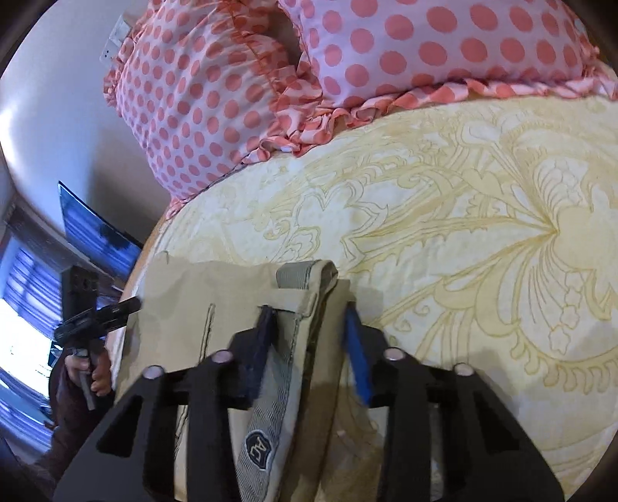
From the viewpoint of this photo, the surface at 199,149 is 37cm away.
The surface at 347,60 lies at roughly 20cm from the camera.
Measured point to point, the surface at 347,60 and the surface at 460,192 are 20cm apart.
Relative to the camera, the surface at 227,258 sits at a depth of 24cm.
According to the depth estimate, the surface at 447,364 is 8cm from the camera.
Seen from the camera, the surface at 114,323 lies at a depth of 27cm.
